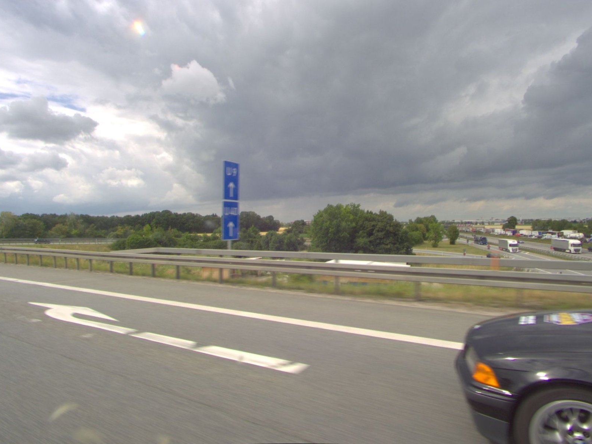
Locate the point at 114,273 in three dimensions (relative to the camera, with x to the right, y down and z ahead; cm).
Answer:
(-679, 185, 1350)

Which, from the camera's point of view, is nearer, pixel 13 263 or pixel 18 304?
pixel 18 304

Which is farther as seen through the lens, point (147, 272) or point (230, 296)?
point (147, 272)

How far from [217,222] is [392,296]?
6.05 metres

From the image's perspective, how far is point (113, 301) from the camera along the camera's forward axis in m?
7.75

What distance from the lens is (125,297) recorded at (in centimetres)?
822

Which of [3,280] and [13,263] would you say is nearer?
[3,280]

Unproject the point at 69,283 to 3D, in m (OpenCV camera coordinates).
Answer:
(-6.54, 1.70, 10.45)

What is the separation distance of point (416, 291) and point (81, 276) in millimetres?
10671

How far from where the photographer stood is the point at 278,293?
28.4ft

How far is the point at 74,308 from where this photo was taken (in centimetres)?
706

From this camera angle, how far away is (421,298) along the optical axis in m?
8.42

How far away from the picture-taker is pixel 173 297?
8.19 meters

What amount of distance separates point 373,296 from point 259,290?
2865mm

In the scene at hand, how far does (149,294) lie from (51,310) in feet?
6.87

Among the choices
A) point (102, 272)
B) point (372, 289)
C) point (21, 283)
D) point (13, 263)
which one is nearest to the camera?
point (372, 289)

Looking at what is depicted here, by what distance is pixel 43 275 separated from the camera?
12.5 m

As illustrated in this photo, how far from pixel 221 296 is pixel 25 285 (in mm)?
6108

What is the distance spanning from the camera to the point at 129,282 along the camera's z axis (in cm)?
1056

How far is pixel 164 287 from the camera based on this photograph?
9670mm

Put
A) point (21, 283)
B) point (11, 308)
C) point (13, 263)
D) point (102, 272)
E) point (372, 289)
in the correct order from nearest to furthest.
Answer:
point (11, 308), point (372, 289), point (21, 283), point (102, 272), point (13, 263)

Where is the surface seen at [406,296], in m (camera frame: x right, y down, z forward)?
(2.69, 1.74, 8.83)

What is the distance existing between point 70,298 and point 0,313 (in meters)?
1.55
